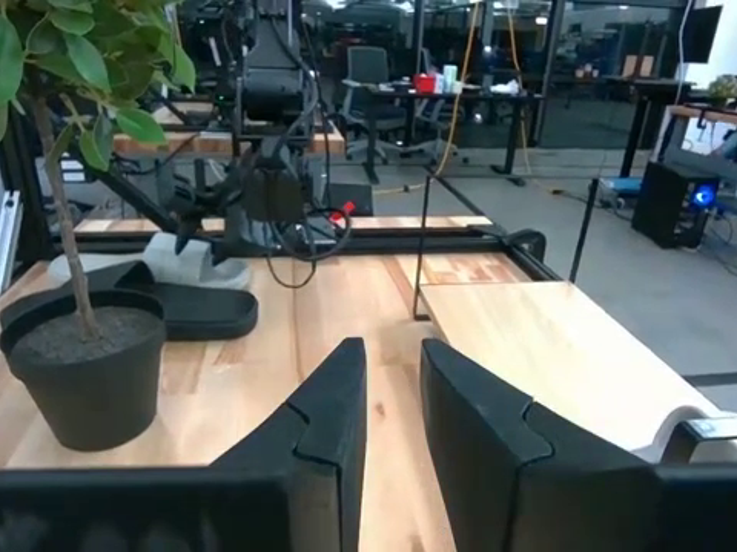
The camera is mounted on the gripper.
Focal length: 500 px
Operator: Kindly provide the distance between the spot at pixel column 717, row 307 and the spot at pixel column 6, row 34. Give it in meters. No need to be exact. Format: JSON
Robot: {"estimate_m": 3.2}
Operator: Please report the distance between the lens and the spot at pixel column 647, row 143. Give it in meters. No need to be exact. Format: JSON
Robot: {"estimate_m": 4.5}
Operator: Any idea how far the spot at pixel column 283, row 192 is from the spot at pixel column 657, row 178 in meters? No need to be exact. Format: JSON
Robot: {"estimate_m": 3.7}
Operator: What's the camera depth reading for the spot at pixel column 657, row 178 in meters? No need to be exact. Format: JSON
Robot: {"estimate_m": 3.5}
